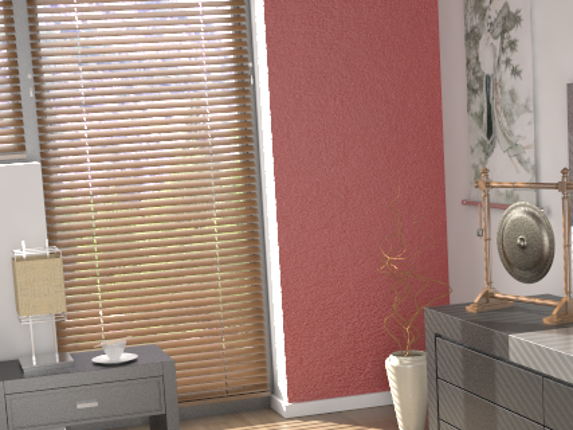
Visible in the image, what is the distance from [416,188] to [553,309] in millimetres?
1376

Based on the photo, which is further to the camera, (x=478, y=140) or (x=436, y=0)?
(x=436, y=0)

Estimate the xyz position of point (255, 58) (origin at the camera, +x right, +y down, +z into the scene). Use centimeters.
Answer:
(-14, -68, 529)

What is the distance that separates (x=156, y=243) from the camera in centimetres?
521

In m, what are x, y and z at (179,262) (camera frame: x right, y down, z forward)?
(-0.48, 0.21, 5.26)

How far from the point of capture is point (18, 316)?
15.3 ft

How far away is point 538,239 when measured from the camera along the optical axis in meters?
3.96

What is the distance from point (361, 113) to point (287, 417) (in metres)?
1.37

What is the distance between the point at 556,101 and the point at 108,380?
196 centimetres

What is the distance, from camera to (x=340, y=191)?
17.3 feet

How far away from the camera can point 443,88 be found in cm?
535

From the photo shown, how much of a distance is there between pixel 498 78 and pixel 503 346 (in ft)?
4.73

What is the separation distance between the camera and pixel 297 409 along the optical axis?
524 centimetres

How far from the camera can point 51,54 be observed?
16.5ft

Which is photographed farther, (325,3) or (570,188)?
(325,3)

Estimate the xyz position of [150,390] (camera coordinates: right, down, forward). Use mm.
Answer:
(-519, 671, 4511)

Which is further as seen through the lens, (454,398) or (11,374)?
(11,374)

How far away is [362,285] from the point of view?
17.5 feet

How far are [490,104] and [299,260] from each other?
105cm

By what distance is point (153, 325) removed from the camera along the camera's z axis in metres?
5.22

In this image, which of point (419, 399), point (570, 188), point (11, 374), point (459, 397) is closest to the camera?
point (570, 188)

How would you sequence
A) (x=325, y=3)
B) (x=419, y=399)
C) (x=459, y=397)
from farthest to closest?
(x=325, y=3)
(x=419, y=399)
(x=459, y=397)

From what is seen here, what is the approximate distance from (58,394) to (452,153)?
2.05 m
